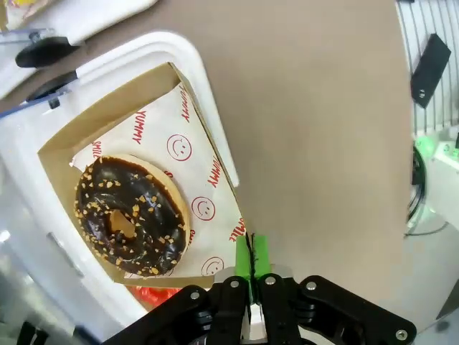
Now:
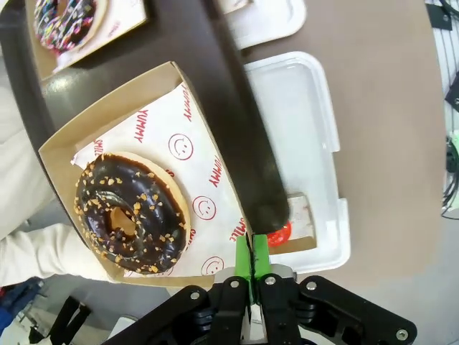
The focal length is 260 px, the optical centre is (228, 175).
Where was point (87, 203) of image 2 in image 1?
moved
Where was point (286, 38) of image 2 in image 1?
[144, 17]
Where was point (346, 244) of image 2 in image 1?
hidden
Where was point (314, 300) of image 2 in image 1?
on the gripper
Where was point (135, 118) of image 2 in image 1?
moved
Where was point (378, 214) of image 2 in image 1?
[313, 258]
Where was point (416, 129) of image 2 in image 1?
[365, 139]
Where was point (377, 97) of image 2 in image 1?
[299, 94]
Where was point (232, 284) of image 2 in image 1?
on the gripper
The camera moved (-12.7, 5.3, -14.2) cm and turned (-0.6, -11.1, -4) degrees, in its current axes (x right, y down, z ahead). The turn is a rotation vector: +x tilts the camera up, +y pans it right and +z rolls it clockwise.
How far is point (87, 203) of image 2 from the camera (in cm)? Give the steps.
Same point in image 1: it moved, so can't triangulate
Estimated depth ≈ 15.7 cm
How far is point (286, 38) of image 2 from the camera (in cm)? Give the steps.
Same point in image 1: (144, 17)
Lens distortion: too large to triangulate
Estimated depth ≈ 38.1 cm
